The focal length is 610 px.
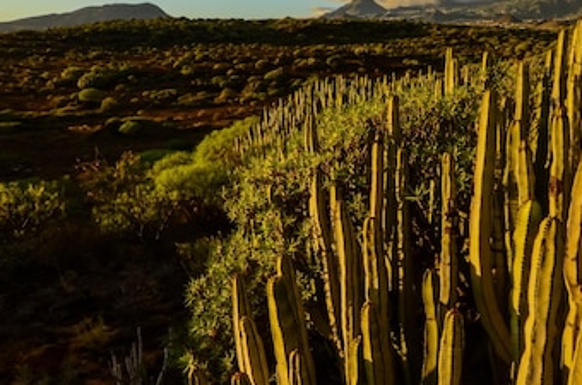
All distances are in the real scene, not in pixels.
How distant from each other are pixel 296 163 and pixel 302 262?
1415 mm

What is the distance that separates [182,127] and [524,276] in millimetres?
20545

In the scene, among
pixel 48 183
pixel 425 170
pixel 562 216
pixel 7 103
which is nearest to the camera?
pixel 562 216

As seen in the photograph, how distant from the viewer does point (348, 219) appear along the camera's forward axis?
3095mm

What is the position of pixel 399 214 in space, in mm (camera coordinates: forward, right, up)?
(3547, 638, -130)

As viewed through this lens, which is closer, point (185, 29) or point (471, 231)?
point (471, 231)

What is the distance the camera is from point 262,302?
4.99 meters

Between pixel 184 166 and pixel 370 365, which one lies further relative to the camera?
pixel 184 166

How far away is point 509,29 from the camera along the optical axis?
58.4 m

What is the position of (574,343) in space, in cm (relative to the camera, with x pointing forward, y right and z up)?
(217, 105, -56)

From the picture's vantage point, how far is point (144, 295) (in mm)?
6697

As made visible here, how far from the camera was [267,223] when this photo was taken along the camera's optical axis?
547 centimetres

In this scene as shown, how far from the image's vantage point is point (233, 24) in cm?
7355

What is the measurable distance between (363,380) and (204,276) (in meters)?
3.20

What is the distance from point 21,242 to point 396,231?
19.7 ft

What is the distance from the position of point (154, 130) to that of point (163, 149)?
4.30 m

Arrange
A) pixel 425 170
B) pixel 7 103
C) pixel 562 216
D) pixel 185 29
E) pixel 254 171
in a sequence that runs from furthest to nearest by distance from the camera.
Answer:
pixel 185 29
pixel 7 103
pixel 254 171
pixel 425 170
pixel 562 216

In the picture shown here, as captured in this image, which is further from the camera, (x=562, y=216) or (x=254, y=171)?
(x=254, y=171)

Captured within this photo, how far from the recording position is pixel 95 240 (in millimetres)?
8077

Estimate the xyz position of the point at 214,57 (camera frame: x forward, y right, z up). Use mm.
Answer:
(41145, -4871, 8834)

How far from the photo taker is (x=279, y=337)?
2812 mm

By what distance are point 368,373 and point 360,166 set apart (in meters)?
3.37

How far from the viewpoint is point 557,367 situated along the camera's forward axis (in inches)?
97.1
